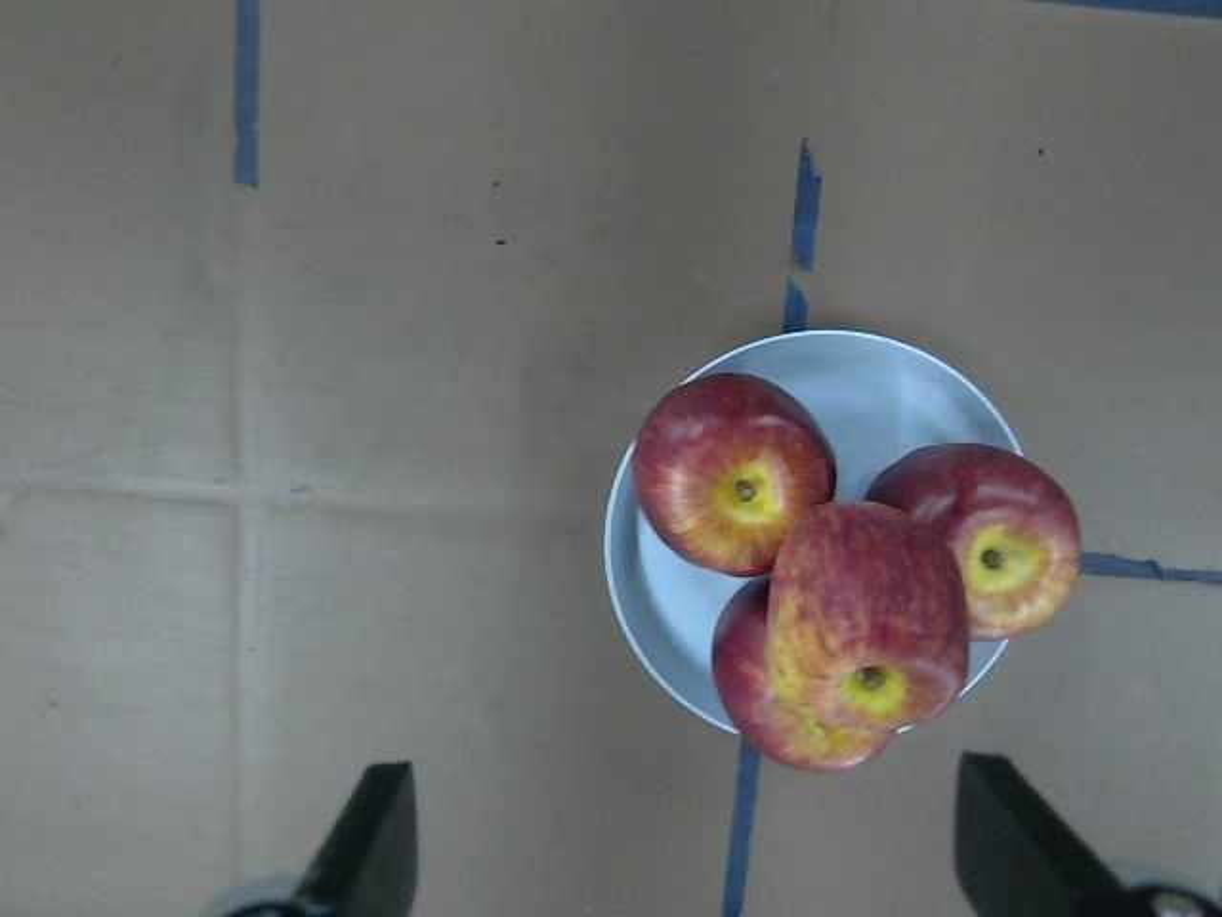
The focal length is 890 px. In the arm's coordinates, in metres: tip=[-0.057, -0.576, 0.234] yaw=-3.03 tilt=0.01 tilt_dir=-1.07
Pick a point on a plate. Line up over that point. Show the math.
Plate: at (860, 381)
Going straight down, the gripper lands at: (649, 545)
Error right in the image ≈ 0.089 m
Error up in the image ≈ 0.068 m
Image right, in the arm's axes = (cos(yaw), sin(yaw)) = (cos(-3.03), sin(-3.03)) = (-0.994, -0.111)
Image up, in the arm's axes = (-sin(yaw), cos(yaw)) = (0.111, -0.994)
Move = error right × image right + error up × image up = 0.089 × (-0.994, -0.111) + 0.068 × (0.111, -0.994) = (-0.081, -0.077) m
Goal = tip + move = (-0.057, -0.576) + (-0.081, -0.077) = (-0.138, -0.653) m
Length of the move = √((-0.081)² + (-0.077)²) = 0.112 m
Already lined up (within 0.02 m)? 0.112 ≥ 0.02, so no
